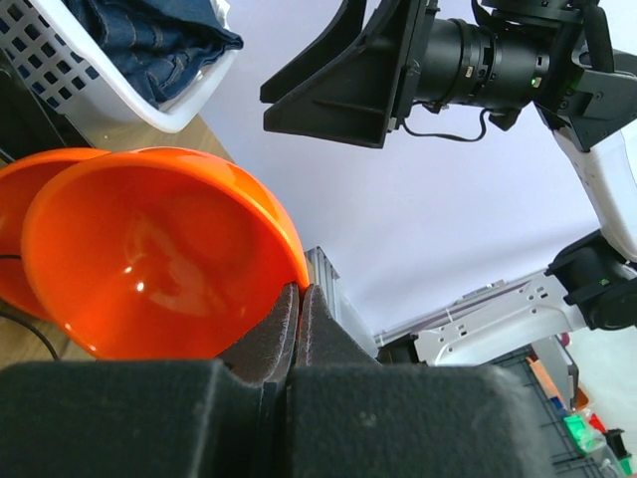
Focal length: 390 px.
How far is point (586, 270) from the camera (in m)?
0.443
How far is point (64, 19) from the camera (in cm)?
19.5
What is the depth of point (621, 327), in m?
0.428
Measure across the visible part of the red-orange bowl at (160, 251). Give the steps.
Actual span ≈ 9.6 cm
Edges: (24, 256), (303, 251)
Span in pixels = √((303 - 24)² + (256 - 251)²) = 279 px
